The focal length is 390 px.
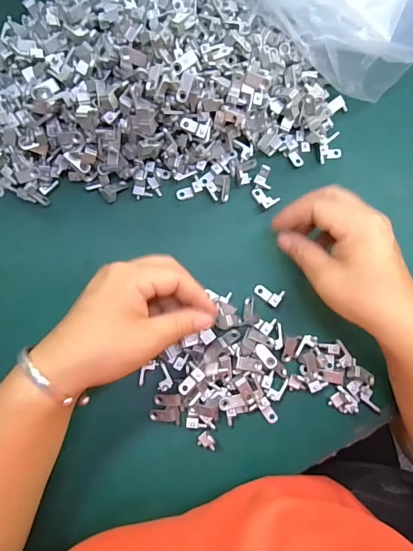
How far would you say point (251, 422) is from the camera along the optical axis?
326mm

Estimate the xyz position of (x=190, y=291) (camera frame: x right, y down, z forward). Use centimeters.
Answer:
(-1.1, 1.1, 26.9)

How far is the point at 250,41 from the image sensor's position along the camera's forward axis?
0.332 m

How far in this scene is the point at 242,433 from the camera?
0.324m

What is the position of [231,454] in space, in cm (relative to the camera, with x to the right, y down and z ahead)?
(2.0, 14.6, 31.9)

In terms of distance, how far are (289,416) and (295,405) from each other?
0.010m

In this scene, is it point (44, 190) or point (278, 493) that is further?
point (44, 190)

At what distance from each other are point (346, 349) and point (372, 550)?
14.4 cm

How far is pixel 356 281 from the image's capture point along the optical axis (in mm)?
266

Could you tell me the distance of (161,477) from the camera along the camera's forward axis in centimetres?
31.2

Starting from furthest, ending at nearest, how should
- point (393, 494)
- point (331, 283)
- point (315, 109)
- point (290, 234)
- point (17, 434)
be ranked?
point (393, 494)
point (315, 109)
point (290, 234)
point (331, 283)
point (17, 434)

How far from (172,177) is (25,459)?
0.244 metres

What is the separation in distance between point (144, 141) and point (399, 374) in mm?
265

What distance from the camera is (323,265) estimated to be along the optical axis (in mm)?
279

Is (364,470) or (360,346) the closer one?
(360,346)

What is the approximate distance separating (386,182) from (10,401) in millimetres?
360

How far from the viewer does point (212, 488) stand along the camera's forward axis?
312 mm

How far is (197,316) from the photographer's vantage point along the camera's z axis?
0.899 ft

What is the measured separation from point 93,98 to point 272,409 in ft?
0.953

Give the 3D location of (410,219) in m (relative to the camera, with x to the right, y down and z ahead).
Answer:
(0.192, -0.052, 0.368)

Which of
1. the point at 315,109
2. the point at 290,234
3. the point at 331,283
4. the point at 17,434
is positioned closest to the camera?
the point at 17,434

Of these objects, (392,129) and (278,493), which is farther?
(392,129)

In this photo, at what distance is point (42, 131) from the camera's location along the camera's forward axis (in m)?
0.317
